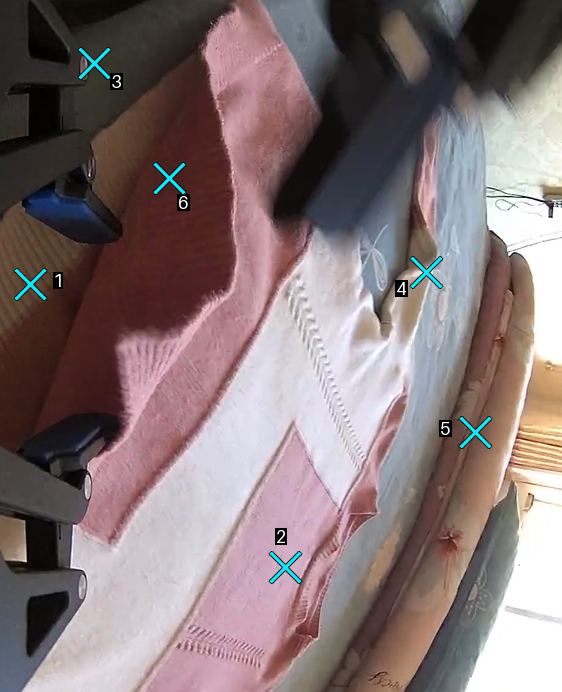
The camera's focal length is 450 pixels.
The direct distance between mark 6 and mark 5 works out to 43 in.
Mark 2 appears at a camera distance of 15 in.
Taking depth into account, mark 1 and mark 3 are 4 in apart.
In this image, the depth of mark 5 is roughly 42 in.
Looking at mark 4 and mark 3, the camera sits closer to mark 3.
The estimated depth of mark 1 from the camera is 6 in.
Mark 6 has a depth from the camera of 6 in.
